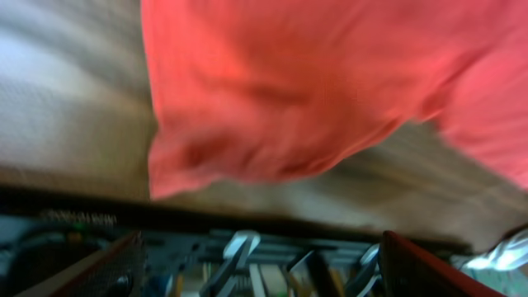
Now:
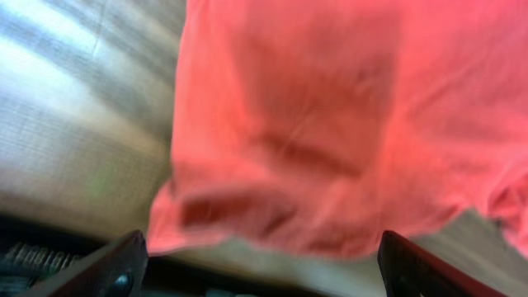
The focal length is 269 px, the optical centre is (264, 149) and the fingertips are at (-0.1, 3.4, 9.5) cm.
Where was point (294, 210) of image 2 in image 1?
[262, 141]
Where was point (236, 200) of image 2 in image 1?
[215, 140]
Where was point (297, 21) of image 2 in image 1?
out of view
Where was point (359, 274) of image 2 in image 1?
[338, 197]
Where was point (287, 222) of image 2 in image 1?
[258, 152]
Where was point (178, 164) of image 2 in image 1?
[161, 117]
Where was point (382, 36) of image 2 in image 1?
out of view
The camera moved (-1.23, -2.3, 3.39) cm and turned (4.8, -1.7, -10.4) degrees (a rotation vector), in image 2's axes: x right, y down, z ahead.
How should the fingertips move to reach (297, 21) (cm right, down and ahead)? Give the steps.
Same point in image 1: out of view, so can't triangulate
Estimated depth ≈ 10.5 cm
Right of the camera = (x - centre x) · depth / focal length = (297 - 264) · 10.5 / 269 = 1.3 cm
Down from the camera = (y - centre y) · depth / focal length = (21 - 149) · 10.5 / 269 = -5.0 cm
Offset = (right, down, depth) - fingertips = (1.3, -5.0, 10.5) - (-0.1, 3.4, 9.5) = (1.4, -8.4, 1.0) cm
Between the fingers? no
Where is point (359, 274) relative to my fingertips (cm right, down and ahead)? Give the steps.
Same point in image 1: (338, 197)
Lens distortion: small
Without the rotation = (338, 197) rotated by (-4.8, 1.7, 10.4) degrees = (336, 235)
Disparity in y = 235 - 274 = -39 px
Pixels from centre = 235 - 149 = 86 px
Depth = (focal length · move down - pixels from centre · move ahead) / disparity = (269 · (-2.3) - 86 · 3.39) / (-39) = (-618.7 - 291.54) / (-39) = -910.24 / (-39) = 23.3 cm
Right of the camera = (x - centre x) · depth / focal length = (359 - 264) · 23.3 / 269 = 8.2 cm
Down from the camera = (y - centre y) · depth / focal length = (274 - 149) · 23.3 / 269 = 10.8 cm
Offset = (right, down, depth) - fingertips = (8.2, 10.8, 23.3) - (-0.1, 3.4, 9.5) = (8.3, 7.4, 13.8) cm
Between the fingers? no
